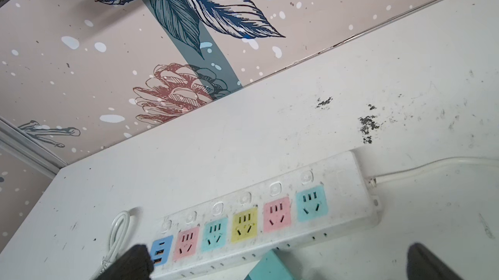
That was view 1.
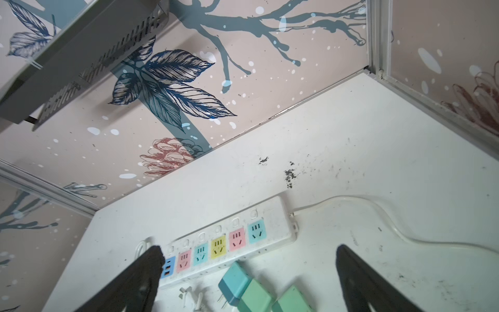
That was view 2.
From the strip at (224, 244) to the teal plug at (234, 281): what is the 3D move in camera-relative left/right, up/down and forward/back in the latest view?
2.4 centimetres right, 3.6 centimetres down, 4.7 centimetres back
